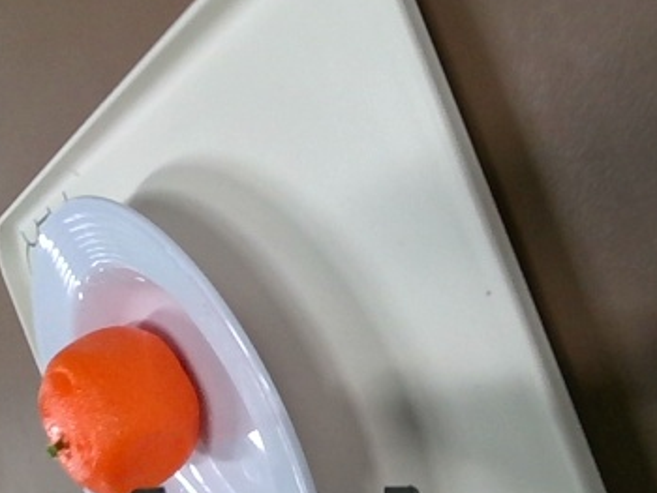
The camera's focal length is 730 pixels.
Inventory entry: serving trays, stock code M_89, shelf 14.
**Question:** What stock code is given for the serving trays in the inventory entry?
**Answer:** M_89

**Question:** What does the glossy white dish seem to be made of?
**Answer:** It seems to be made of smooth, shiny plastic or glazed ceramic.

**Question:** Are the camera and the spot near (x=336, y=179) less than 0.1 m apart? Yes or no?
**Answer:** no

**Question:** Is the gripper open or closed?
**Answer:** Open

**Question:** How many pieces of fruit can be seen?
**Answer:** There is one piece of fruit.

